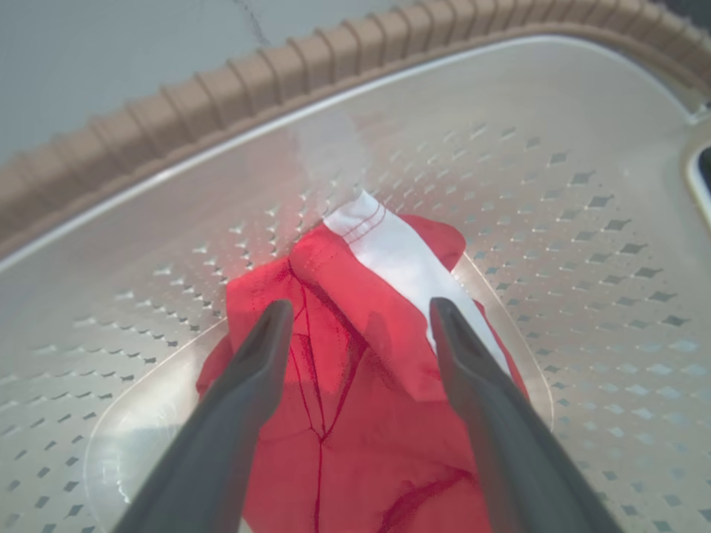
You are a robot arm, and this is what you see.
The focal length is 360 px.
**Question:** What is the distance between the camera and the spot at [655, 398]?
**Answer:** 6.1 inches.

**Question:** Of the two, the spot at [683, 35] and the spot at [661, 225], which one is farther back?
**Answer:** The more distant is the spot at [661, 225].

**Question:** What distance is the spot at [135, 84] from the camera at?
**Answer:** Approximately 9.7 inches.

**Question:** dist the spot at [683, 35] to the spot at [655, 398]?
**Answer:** ~5.8 inches

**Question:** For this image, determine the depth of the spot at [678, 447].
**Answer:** That's 5.6 inches.

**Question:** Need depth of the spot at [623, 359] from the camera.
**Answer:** Maybe 6.5 inches.

